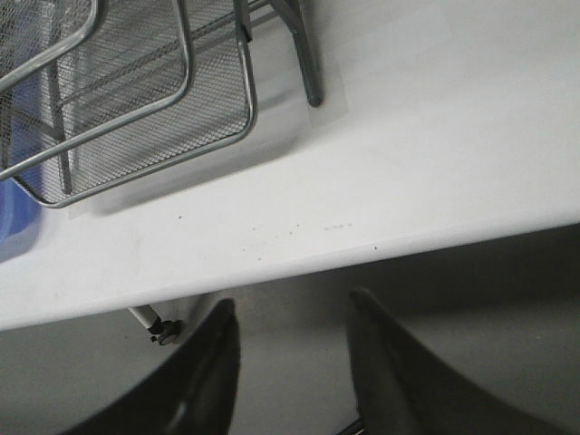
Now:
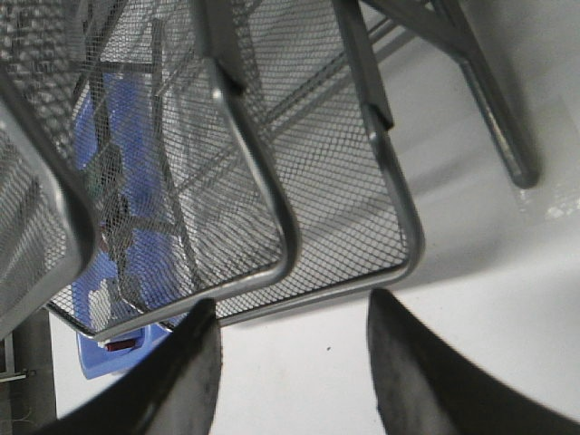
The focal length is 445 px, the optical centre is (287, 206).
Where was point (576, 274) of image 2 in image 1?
[330, 152]
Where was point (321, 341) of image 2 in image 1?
[174, 213]
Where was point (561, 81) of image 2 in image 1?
[339, 54]
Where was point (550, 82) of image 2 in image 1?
[334, 53]
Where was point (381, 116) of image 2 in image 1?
[246, 33]
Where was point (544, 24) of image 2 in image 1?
[336, 24]
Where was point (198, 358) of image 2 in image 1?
on the gripper
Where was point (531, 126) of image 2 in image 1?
[322, 75]
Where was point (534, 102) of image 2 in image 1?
[325, 63]
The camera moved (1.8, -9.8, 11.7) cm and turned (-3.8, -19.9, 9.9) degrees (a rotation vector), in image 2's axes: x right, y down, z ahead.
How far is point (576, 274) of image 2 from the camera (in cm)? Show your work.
In image 1: (330, 152)
Lens distortion: small
With the camera's turn undone = (330, 152) rotated by (3.8, 19.9, -9.9) degrees = (485, 93)
Shift in y = 93 - 274 = -181 px
Pixels from centre = 93 - 206 = -113 px
Depth = (focal length · move down - pixels from centre · move ahead) / shift = (445 · (-9.8) - (-113) · 11.7) / (-181) = (-4361 - (-1322.1)) / (-181) = -3038.9 / (-181) = 16.8 cm
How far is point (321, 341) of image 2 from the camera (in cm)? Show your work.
In image 1: (174, 213)
Lens distortion: small
With the camera's turn undone = (174, 213) rotated by (3.8, 19.9, -9.9) degrees = (331, 189)
Shift in y = 189 - 341 = -152 px
Pixels from centre = 189 - 206 = -17 px
Depth = (focal length · move down - pixels from centre · move ahead) / shift = (445 · (-9.8) - (-17) · 11.7) / (-152) = (-4361 - (-198.9)) / (-152) = -4162.1 / (-152) = 27.4 cm
